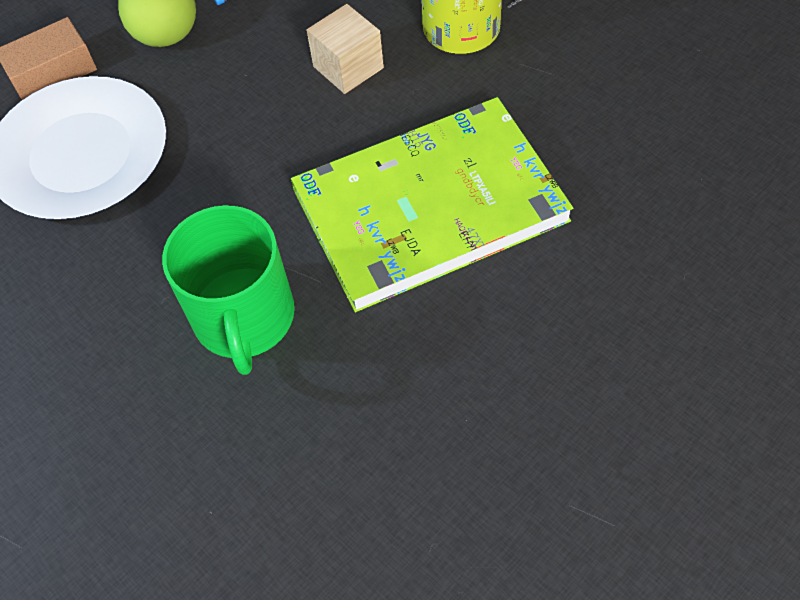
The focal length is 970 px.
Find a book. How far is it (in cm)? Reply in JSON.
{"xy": [429, 202], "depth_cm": 84.1}
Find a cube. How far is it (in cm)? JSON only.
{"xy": [345, 48], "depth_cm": 89.8}
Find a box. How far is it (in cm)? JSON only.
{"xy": [46, 58], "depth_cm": 93.2}
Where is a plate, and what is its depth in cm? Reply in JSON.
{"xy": [78, 147], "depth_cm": 91.5}
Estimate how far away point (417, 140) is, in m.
0.876
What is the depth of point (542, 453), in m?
0.742
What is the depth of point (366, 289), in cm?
80.1
